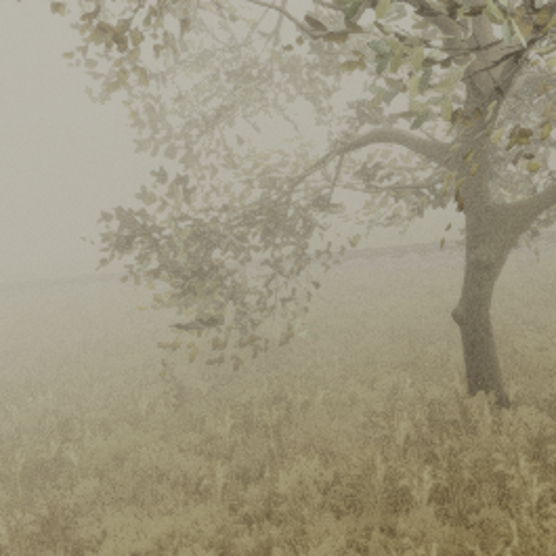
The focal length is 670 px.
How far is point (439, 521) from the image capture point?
5.93 meters

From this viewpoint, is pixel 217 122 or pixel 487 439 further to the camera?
pixel 217 122

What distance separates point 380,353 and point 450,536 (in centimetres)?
591

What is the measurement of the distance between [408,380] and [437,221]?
32.1 metres

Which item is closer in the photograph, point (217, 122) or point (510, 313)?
point (217, 122)

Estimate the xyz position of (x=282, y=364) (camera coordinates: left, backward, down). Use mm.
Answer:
(-161, -12498, 1559)

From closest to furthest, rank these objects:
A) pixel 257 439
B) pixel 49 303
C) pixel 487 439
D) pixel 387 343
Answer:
pixel 487 439, pixel 257 439, pixel 387 343, pixel 49 303

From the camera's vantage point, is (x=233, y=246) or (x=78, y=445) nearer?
(x=78, y=445)

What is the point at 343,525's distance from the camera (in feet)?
20.5

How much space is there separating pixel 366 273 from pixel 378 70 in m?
17.2

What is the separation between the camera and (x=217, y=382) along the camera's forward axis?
1131 centimetres

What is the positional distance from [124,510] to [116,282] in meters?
22.3

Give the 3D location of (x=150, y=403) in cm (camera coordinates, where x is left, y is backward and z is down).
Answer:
(199, -1141, 202)

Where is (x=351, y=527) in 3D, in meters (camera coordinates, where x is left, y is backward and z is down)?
(-0.70, -6.08, 2.23)

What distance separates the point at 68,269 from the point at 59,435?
34.1m

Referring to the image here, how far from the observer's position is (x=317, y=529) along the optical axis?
5969 mm

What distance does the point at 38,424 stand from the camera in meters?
10.6

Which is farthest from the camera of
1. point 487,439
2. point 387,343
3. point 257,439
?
point 387,343

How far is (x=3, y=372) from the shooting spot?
15238 millimetres

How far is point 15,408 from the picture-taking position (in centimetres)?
1156

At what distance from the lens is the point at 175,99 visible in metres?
12.5

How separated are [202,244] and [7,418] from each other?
13.4 ft

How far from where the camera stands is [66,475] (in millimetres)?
9140
